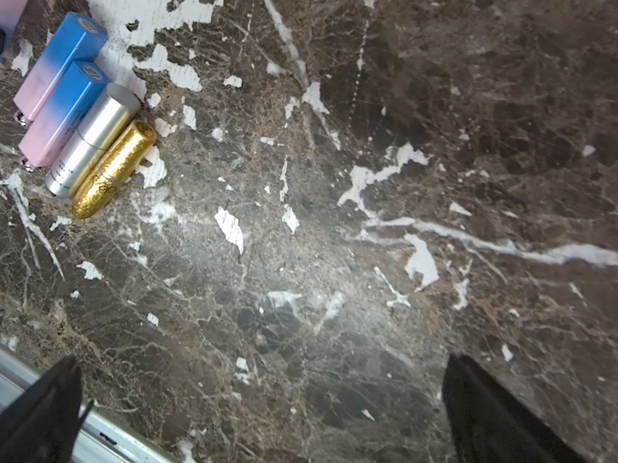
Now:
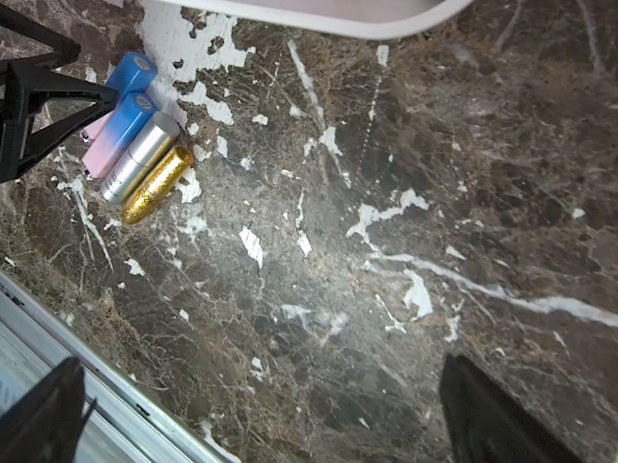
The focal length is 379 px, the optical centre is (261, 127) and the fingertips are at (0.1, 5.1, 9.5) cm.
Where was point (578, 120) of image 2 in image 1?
[583, 49]
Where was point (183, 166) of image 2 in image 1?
[145, 144]
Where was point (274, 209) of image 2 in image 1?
[254, 183]
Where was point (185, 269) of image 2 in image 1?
[151, 266]
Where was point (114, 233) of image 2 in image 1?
[63, 233]
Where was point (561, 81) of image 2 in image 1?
[563, 8]
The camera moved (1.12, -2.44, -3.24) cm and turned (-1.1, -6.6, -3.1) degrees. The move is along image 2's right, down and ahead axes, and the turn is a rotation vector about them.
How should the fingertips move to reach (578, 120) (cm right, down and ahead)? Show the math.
In image 1: (583, 49)
Lens distortion: small
Corrected for the turn = (583, 49) rotated by (1.1, 6.6, 3.1) degrees = (673, 53)
Disparity in x = 673 − 578 = 95 px
Pixels from centre = 673 − 261 = 412 px
Depth = (focal length × move right − pixels from centre × move ahead) / disparity = (379 × 1.12 − 412 × (-3.24)) / 95 = (424.48 − (-1334.88)) / 95 = 1759.36 / 95 = 18.5 cm
Right of the camera = (x − centre x) × depth / focal length = (578 − 261) × 18.5 / 379 = 15.5 cm
Down from the camera = (y − centre y) × depth / focal length = (120 − 127) × 18.5 / 379 = -0.3 cm
Offset = (right, down, depth) − fingertips = (15.5, -0.3, 18.5) − (0.1, 5.1, 9.5) = (15.4, -5.4, 9.0) cm
If I closed now, would that point be between the fingertips? no
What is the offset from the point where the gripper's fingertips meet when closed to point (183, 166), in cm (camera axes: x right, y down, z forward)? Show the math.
In image 1: (145, 144)
Lens distortion: small
Corrected for the turn = (145, 144) rotated by (1.1, 6.6, 3.1) degrees = (191, 131)
Disparity in y = 131 − 166 = -35 px
Pixels from centre = 131 − 127 = 4 px
Depth = (focal length × move down − pixels from centre × move ahead) / disparity = (379 × (-2.44) − 4 × (-3.24)) / (-35) = (-924.76 − (-12.96)) / (-35) = -911.8 / (-35) = 26.1 cm
Right of the camera ≈ -5.4 cm
Down from the camera ≈ 2.5 cm
Offset = (right, down, depth) − fingertips = (-5.4, 2.5, 26.1) − (0.1, 5.1, 9.5) = (-5.5, -2.6, 16.6) cm
If I closed now, would that point be between the fingertips? no
